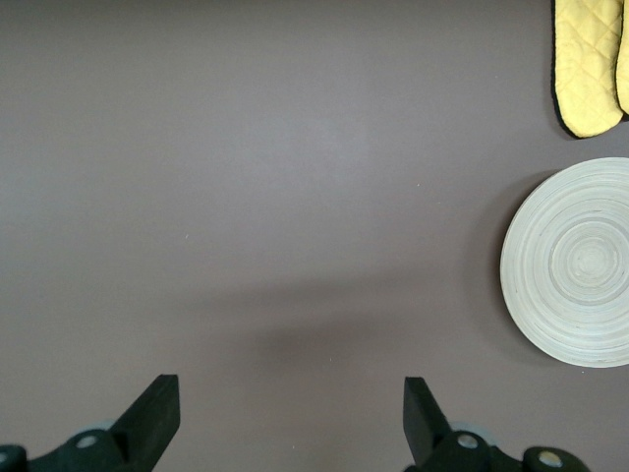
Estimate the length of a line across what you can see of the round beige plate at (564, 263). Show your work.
Real size ≈ 27.4 cm
Edges: (564, 170), (564, 361)
Apparent size = 361 - 170 = 191 px
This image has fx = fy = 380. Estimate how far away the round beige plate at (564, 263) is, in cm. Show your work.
Distance from the camera = focal length × real size / apparent size = 380 × 27.4 / 191 = 54.5 cm
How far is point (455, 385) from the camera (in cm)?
57.6
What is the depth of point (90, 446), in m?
0.101
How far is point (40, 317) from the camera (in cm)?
56.3
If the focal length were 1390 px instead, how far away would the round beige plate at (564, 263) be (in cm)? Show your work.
Distance from the camera = focal length × real size / apparent size = 1390 × 27.4 / 191 = 199.4 cm
